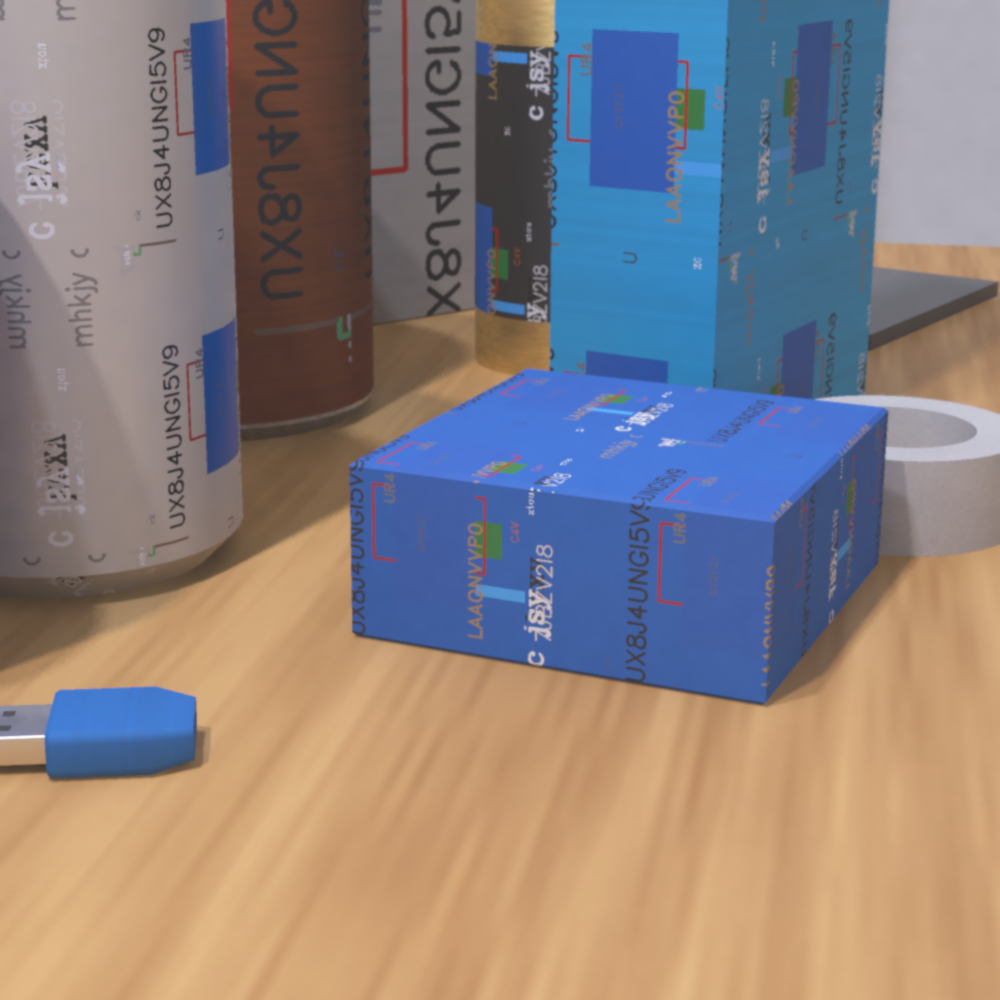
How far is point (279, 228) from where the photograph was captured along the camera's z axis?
44.4 cm

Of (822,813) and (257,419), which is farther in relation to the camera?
(257,419)

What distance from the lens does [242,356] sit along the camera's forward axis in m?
0.449

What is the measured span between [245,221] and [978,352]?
0.721 ft

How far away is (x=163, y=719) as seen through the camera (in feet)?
0.948

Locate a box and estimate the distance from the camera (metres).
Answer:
(621, 529), 0.314 metres

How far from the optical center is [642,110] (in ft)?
1.315

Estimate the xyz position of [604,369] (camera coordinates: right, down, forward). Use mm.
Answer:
(22, -28, 421)

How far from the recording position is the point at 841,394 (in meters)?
0.475

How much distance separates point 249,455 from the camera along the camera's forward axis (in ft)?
1.469

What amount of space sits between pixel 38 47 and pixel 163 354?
56 millimetres

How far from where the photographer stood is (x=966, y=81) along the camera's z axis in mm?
1832

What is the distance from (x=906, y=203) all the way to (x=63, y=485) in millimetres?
1633

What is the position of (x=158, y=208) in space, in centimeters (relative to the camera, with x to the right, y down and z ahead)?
(-5.8, -5.0, 34.1)

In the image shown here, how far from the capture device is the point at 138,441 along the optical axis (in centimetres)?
34.9

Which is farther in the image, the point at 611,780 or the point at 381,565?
the point at 381,565

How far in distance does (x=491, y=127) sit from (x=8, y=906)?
0.303m

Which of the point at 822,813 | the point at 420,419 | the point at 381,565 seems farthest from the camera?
the point at 420,419
